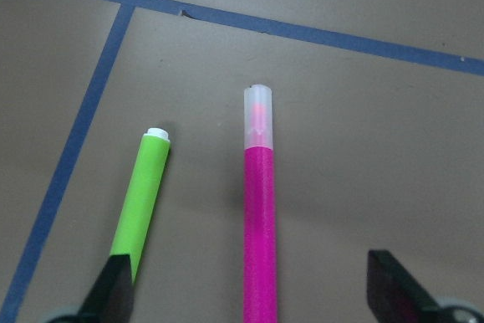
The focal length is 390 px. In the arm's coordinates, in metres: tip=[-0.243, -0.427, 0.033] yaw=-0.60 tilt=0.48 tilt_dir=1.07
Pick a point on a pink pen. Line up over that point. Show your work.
Pink pen: at (260, 306)
Spot straight below the gripper: (246, 263)
Gap right in the picture ≈ 0.005 m
Gap up in the picture ≈ -0.018 m
Picture right, in the arm's axes = (cos(yaw), sin(yaw)) = (cos(-0.60), sin(-0.60)) = (0.825, -0.565)
Picture up, in the arm's axes = (-sin(yaw), cos(yaw)) = (0.565, 0.825)
Move = gap right × picture right + gap up × picture up = 0.005 × (0.825, -0.565) + (-0.018) × (0.565, 0.825) = (-0.006, -0.018) m
Target = tip + move = (-0.243, -0.427) + (-0.006, -0.018) = (-0.249, -0.445) m
Length of the move = √((-0.006)² + (-0.018)²) = 0.019 m
Lined up before the move (within 0.02 m)? 0.019 < 0.02, so yes
